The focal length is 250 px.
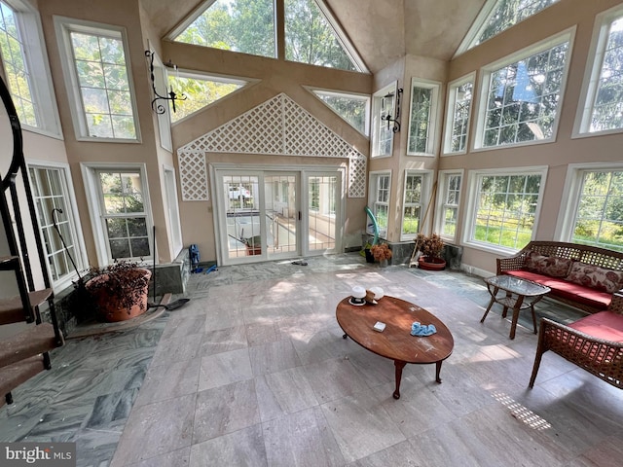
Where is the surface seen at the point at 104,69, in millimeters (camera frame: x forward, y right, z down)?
(3156, -2588, -2052)

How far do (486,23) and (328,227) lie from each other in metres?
4.49

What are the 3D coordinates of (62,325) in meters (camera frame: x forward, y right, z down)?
(2.67, -2.64, 0.98)

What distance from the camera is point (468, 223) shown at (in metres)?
4.72

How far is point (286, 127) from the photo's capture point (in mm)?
5016

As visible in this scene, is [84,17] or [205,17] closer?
[84,17]

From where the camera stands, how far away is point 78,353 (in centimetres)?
247

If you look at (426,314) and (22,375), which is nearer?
(22,375)

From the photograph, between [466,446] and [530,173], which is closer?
[466,446]

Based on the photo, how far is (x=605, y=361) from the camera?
5.80 feet

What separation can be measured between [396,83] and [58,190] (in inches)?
215

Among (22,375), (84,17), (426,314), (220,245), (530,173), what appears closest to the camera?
(22,375)

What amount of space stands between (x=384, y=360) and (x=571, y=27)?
15.1 ft

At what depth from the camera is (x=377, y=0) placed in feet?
13.7

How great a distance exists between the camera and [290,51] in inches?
193

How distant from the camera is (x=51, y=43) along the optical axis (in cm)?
284

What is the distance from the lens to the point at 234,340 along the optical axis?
269cm

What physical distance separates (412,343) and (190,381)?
186cm

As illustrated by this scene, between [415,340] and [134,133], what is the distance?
4099 millimetres

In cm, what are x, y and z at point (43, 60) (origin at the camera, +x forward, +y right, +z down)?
(281, -299, -193)

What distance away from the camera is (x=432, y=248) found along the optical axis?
488 cm

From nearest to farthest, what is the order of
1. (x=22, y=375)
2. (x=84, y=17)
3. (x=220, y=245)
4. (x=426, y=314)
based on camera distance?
(x=22, y=375), (x=426, y=314), (x=84, y=17), (x=220, y=245)

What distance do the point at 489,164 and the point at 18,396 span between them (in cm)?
623
